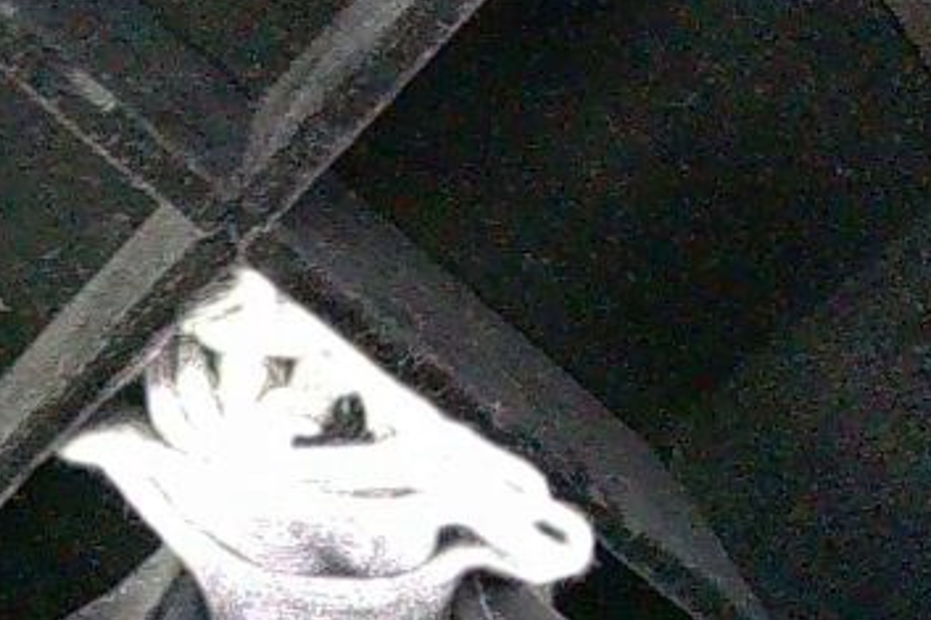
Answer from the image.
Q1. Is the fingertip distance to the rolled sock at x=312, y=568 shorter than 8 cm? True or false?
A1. true

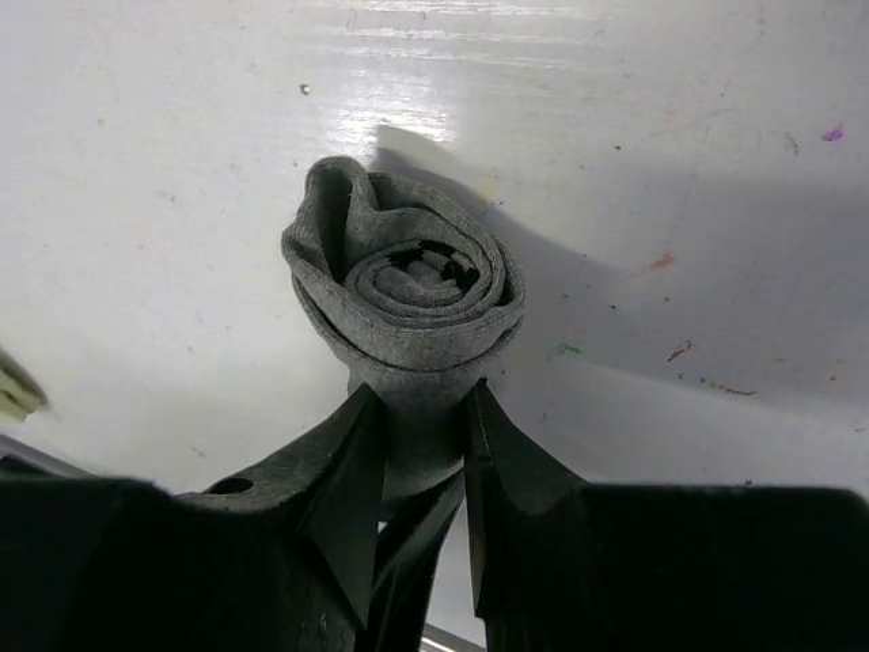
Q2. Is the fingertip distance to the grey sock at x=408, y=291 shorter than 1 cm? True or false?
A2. false

